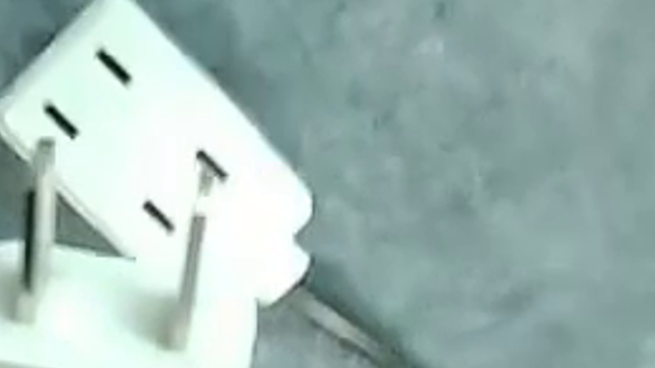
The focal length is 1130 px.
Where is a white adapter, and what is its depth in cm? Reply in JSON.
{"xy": [132, 114], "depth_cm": 17.7}
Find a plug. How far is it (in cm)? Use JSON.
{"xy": [104, 361], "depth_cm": 8.7}
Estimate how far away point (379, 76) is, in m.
0.197
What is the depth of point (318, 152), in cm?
19.9
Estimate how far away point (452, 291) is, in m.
0.204
